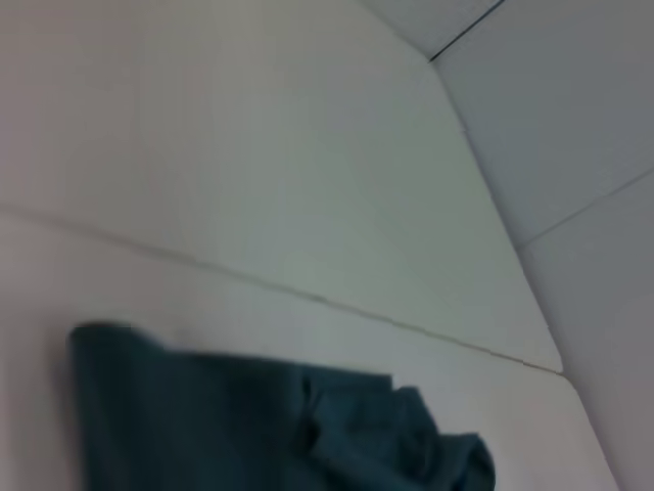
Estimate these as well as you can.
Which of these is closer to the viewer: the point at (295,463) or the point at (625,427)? Looks like the point at (295,463).
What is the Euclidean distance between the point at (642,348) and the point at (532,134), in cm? 33.9 centimetres
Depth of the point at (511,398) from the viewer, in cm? I'd estimate 63.3 centimetres.
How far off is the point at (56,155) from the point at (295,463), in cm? The distance is about 22.1 centimetres.
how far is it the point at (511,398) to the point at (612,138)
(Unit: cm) It's about 40.8 centimetres.
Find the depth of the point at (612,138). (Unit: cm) Maybe 83.4 centimetres.
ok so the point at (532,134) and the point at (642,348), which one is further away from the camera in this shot The point at (532,134) is further away.
